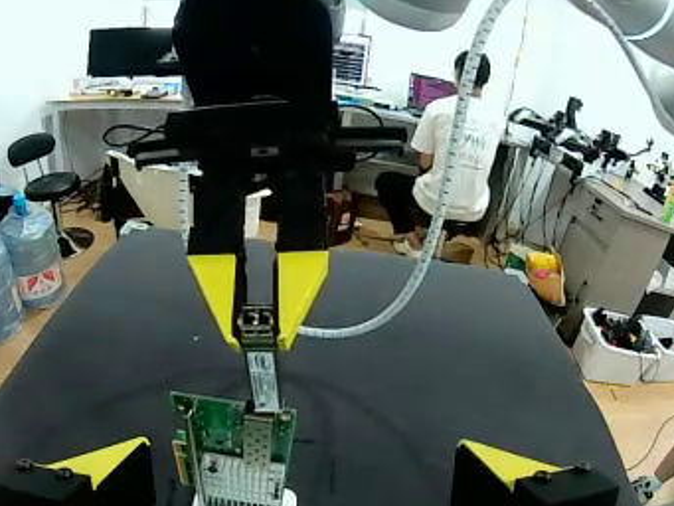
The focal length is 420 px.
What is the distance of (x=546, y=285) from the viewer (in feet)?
5.21

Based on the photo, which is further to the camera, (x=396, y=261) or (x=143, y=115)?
(x=143, y=115)

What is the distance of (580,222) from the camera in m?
1.82

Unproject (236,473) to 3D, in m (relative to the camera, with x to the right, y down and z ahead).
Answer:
(-0.058, 0.128, 0.213)

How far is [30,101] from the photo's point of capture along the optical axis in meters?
1.91

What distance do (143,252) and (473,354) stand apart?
1.590ft

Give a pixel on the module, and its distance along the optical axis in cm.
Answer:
[259, 329], 17.2 cm

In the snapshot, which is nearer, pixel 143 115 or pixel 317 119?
pixel 317 119

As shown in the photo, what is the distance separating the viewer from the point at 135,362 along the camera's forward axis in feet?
1.26

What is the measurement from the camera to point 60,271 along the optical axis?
1.56 metres

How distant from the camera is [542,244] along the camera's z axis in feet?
7.15

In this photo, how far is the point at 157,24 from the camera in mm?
2629

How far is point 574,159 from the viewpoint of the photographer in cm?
185.5

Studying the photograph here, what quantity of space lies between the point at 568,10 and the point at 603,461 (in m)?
3.15

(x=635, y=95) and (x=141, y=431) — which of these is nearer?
(x=141, y=431)

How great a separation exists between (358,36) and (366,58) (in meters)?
0.16

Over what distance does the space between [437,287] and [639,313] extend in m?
1.94

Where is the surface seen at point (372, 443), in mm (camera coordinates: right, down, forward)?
(35, 172, 350)
